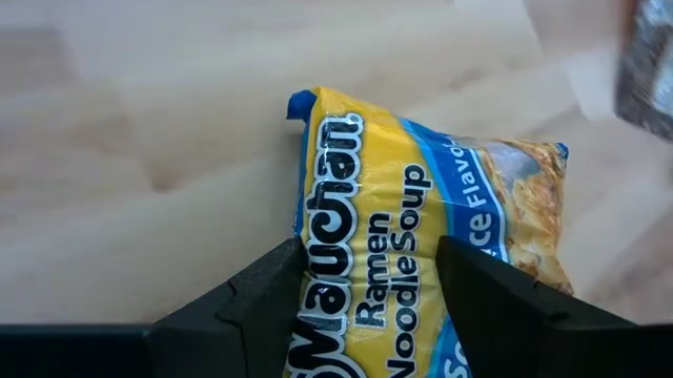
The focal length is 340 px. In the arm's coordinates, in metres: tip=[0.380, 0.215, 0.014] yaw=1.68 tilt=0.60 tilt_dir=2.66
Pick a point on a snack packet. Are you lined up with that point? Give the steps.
Snack packet: at (405, 184)
Spot straight below the gripper: (370, 251)
Error right in the picture: about 0.005 m
Error up in the picture: about 0.020 m
Picture right, in the arm's axes = (cos(yaw), sin(yaw)) = (cos(1.68), sin(1.68)) = (-0.109, 0.994)
Picture up, in the arm's axes = (-sin(yaw), cos(yaw)) = (-0.994, -0.109)
Move = error right * picture right + error up * picture up = 0.005 * (-0.109, 0.994) + 0.020 * (-0.994, -0.109) = (-0.020, 0.003) m
Target = tip + move = (0.380, 0.215) + (-0.020, 0.003) = (0.360, 0.218) m
Length of the move = sqrt((-0.020)^2 + 0.003^2) = 0.02022 m
Lined up (within 0.02 m)? 0.02022 >= 0.02, so no
